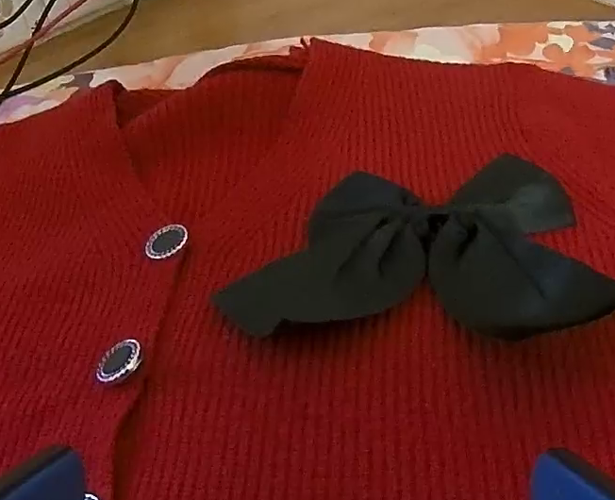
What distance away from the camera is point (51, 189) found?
37.1 cm

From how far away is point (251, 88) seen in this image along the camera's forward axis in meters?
0.397

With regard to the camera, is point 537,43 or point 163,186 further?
point 537,43

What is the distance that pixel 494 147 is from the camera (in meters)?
0.343

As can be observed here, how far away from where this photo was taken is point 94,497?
22.0 centimetres

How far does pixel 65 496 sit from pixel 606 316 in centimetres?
20.1

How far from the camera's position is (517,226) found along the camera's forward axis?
11.52 inches

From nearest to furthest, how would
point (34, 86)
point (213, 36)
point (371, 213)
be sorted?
point (371, 213)
point (34, 86)
point (213, 36)

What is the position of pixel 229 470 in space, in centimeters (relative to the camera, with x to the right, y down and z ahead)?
(-2.6, 7.4, 22.9)

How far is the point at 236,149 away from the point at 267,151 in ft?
0.058

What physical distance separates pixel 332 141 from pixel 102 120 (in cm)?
13.8

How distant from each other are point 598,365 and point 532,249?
6.5 cm

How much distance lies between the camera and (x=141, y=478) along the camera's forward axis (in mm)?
230

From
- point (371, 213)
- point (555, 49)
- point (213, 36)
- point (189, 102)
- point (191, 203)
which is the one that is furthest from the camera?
point (213, 36)

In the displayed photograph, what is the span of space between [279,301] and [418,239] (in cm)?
6.7

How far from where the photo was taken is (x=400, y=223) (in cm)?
30.4

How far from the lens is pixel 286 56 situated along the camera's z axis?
418mm

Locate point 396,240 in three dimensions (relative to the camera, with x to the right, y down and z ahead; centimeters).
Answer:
(3.8, -0.4, 30.0)

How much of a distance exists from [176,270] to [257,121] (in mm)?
116

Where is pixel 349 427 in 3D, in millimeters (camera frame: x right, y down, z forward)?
(14, 60, 235)

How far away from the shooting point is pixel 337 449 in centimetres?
22.9

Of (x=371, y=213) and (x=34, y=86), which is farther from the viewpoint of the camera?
(x=34, y=86)

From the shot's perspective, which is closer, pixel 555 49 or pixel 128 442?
pixel 128 442
